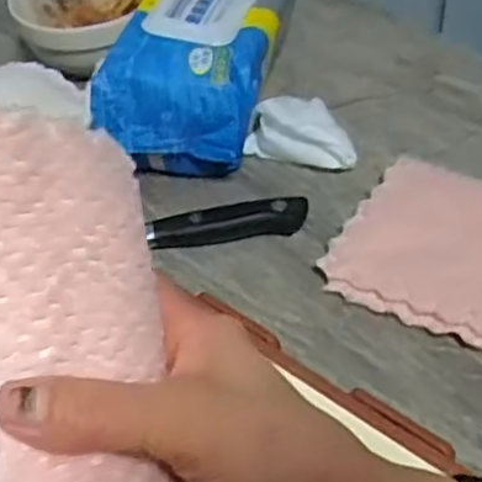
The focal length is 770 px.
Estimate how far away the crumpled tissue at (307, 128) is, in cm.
52.5
